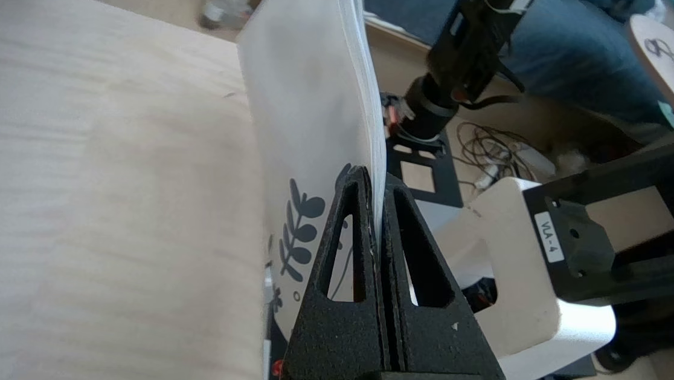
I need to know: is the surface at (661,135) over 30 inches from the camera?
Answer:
Yes
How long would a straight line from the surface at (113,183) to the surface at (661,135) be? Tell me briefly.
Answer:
The distance is about 83.0 inches.
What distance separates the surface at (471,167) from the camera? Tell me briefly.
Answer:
Somewhere near 65.5 inches.
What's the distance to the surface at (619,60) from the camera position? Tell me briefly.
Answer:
It's about 57.3 inches away.
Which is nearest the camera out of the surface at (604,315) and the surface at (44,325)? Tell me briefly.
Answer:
The closer one is the surface at (44,325).
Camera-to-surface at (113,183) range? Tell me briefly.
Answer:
I'd say 10.2 inches.
